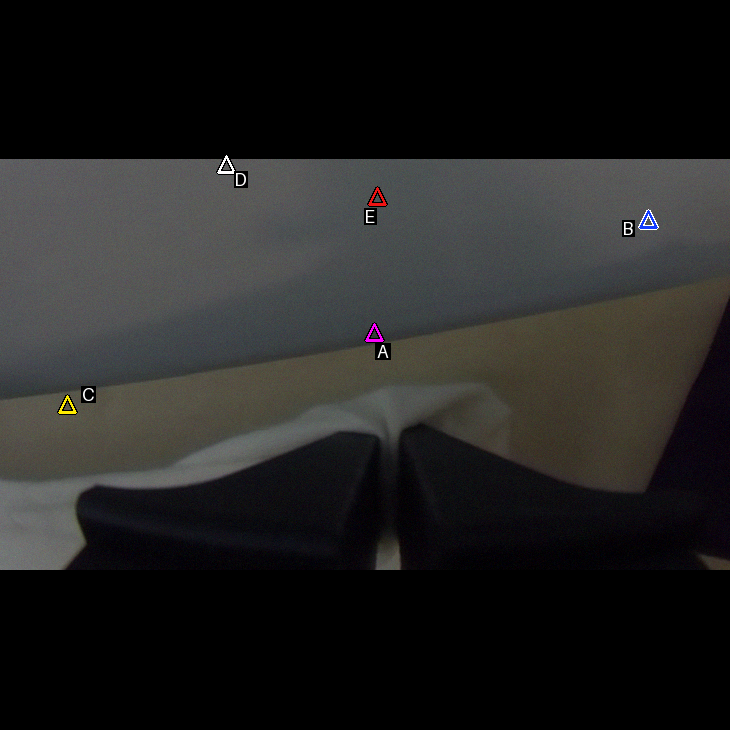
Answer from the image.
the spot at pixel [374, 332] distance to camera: 35.0 cm
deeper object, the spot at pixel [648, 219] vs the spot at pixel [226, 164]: The spot at pixel [648, 219]
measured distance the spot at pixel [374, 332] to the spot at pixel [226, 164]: 17.8 cm
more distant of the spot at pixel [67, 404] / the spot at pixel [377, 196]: The spot at pixel [67, 404]
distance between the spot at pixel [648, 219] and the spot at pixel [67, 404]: 50.1 cm
